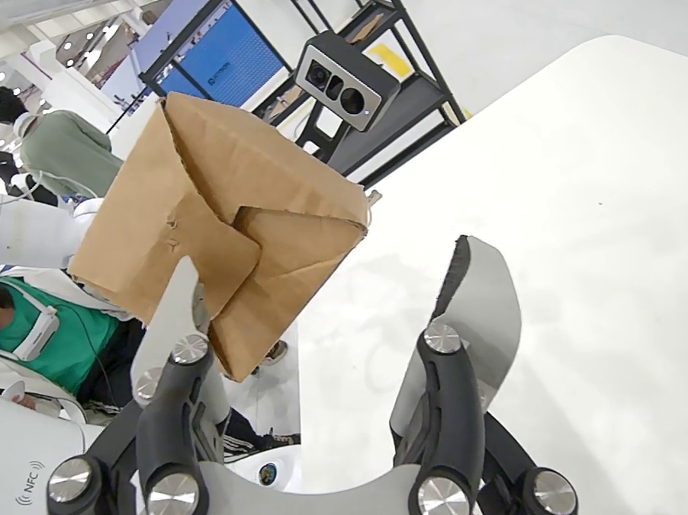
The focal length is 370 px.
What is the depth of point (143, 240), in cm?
13.0
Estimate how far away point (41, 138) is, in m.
1.757
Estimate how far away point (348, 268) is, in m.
0.578
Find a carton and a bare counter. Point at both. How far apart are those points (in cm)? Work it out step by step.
Carton: pixel (226, 211), depth ~ 12.0 cm
Bare counter: pixel (622, 202), depth ~ 34.1 cm
Offset across the image ~ 34.1 cm
Depth offset = 34.1 - 12.0 = 22.1 cm
Distance = sqrt(offset across the image**2 + depth offset**2) = sqrt(34.1**2 + 22.1**2) = 40.6 cm
